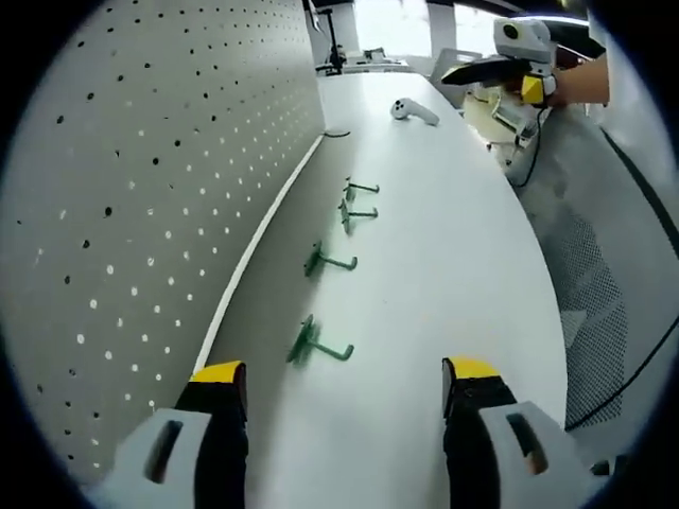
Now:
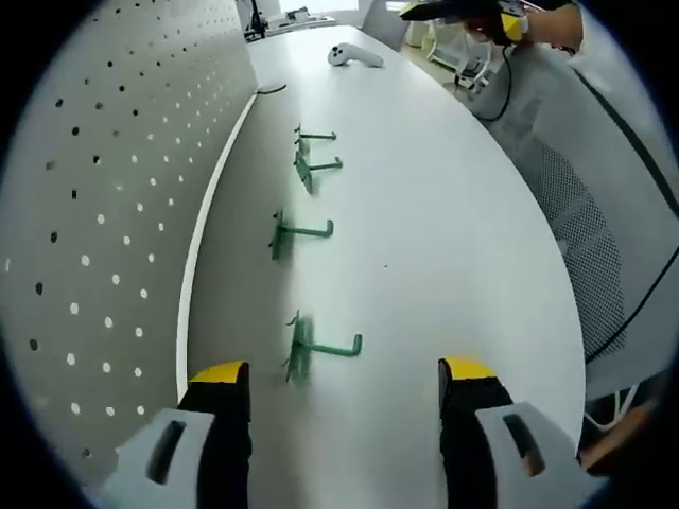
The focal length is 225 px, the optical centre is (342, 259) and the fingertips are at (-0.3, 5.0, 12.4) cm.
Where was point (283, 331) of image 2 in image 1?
[297, 327]
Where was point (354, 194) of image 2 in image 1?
[383, 240]
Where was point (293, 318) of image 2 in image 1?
[306, 319]
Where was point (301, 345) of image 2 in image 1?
[306, 341]
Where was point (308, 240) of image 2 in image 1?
[335, 269]
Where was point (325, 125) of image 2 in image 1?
[373, 177]
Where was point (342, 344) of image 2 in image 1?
[337, 348]
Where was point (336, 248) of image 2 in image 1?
[355, 279]
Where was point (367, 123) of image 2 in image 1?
[409, 181]
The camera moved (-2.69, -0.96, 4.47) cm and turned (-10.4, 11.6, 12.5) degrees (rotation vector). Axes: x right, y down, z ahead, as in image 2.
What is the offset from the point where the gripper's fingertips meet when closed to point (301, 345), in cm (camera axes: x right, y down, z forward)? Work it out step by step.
Match in image 1: (306, 341)
Lens distortion: small
With the camera's turn undone = (306, 341) rotated by (10.4, -11.6, -12.5) degrees = (275, 311)
Parallax in y = 311 - 345 = -34 px
Pixels from centre = 311 - 259 = 52 px
Depth = (focal length * move down - pixels from centre * move ahead) / parallax = (225 * (-0.96) - 52 * 4.47) / (-34) = (-216 - 232.44) / (-34) = -448.44 / (-34) = 13.2 cm
Right of the camera ~ -2.6 cm
Down from the camera ~ 5.4 cm
From the fingertips = (right, down, depth) - fingertips = (-2.6, 5.4, 13.2) - (-0.3, 5.0, 12.4) = (-2.3, 0.4, 0.8) cm
Would closing now pinch that exact spot? maybe
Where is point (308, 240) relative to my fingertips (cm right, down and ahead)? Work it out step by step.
Match in image 1: (335, 269)
Lens distortion: small
With the camera's turn undone = (335, 269) rotated by (10.4, -11.6, -12.5) degrees = (286, 234)
Parallax in x = 286 - 308 = -22 px
Pixels from centre = 286 - 342 = -56 px
Depth = (focal length * move right - pixels from centre * move ahead) / parallax = (225 * (-2.69) - (-56) * 4.47) / (-22) = (-605.25 - (-250.32)) / (-22) = -354.93 / (-22) = 16.1 cm
Right of the camera = (x - centre x) * depth / focal length = (308 - 342) * 16.1 / 225 = -2.4 cm
Down from the camera = (y - centre y) * depth / focal length = (240 - 259) * 16.1 / 225 = -1.4 cm
From the fingertips = (right, down, depth) - fingertips = (-2.4, -1.4, 16.1) - (-0.3, 5.0, 12.4) = (-2.1, -6.4, 3.7) cm
Would closing now pinch that exact spot? no
